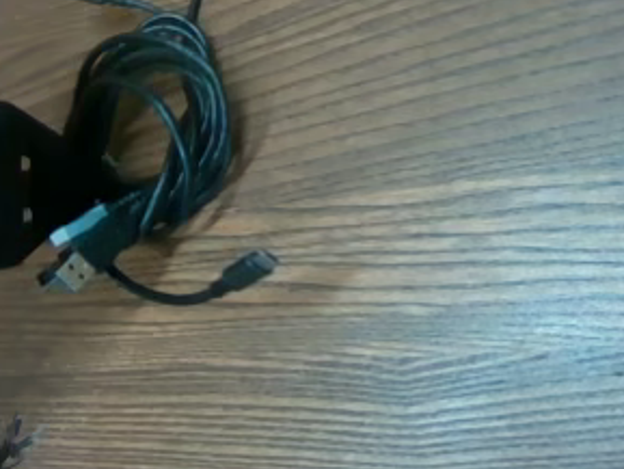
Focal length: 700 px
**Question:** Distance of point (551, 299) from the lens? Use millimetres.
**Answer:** 274

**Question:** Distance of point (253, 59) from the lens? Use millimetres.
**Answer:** 358

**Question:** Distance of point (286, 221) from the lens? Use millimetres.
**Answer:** 330

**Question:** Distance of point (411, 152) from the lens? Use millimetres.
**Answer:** 312

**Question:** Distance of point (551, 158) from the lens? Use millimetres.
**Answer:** 285

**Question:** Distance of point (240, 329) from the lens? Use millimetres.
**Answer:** 329

